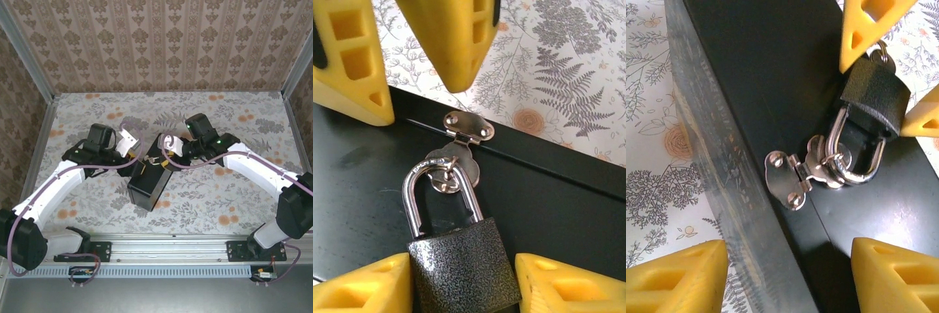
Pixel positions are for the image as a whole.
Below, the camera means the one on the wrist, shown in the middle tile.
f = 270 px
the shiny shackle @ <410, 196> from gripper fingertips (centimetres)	3.2
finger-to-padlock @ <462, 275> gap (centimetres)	1.3
